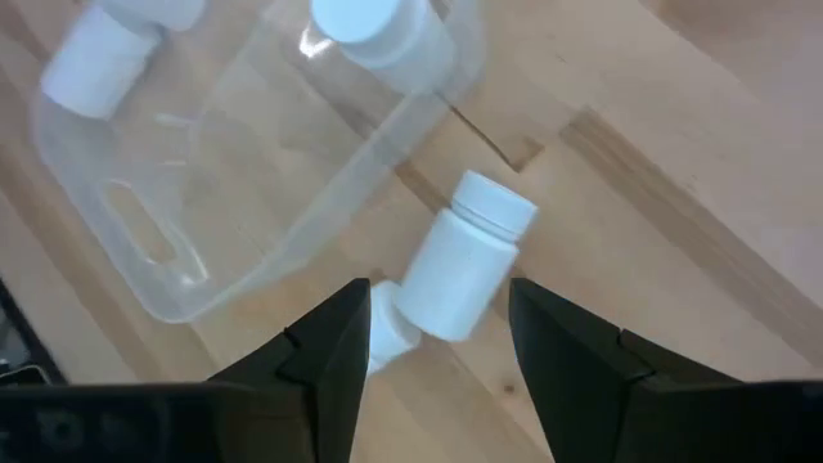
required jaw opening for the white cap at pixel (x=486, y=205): 0.7 in
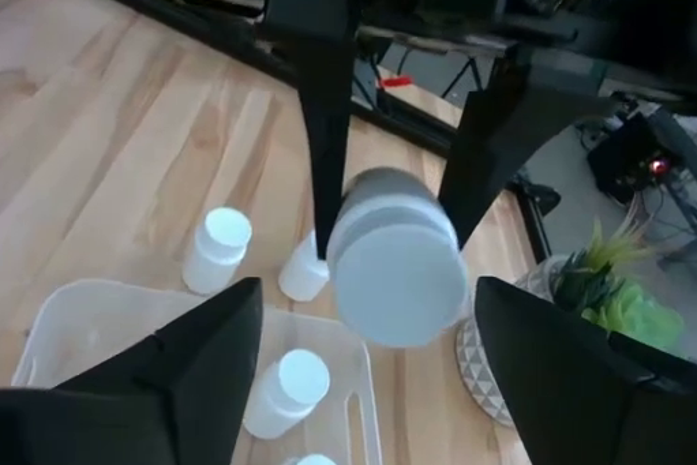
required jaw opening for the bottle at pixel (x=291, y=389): 1.5 in
